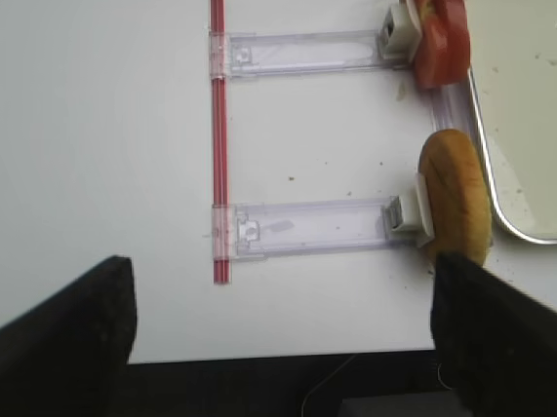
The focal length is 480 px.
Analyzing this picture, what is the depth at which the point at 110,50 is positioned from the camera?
1.224ft

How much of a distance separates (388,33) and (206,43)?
14.1 centimetres

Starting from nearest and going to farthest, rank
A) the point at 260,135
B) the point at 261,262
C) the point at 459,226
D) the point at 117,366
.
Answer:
the point at 117,366, the point at 459,226, the point at 261,262, the point at 260,135

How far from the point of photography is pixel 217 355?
0.32 m

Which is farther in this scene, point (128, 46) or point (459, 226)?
point (128, 46)

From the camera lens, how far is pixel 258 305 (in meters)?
0.33

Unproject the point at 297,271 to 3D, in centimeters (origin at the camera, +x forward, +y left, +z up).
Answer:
(33.1, -1.3, -4.3)

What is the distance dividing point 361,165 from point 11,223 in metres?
0.25

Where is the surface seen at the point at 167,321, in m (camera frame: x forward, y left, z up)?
(0.325, 0.074, -0.075)

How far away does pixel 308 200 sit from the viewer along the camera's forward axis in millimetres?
342

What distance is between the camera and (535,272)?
32.8cm

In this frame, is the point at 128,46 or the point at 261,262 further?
the point at 128,46

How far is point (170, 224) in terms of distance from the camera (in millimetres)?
340

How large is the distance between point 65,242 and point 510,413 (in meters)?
0.32

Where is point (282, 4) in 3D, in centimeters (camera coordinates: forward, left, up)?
(38.0, -0.3, 16.6)

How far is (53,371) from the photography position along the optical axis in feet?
0.27

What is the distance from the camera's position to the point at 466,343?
0.339 ft

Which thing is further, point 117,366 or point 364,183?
point 364,183

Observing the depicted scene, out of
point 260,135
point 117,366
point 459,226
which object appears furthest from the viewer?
point 260,135

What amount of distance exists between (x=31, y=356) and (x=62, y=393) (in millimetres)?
14

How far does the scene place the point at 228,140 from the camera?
354 millimetres

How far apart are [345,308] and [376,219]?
0.213 ft

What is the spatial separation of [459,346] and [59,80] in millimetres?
359
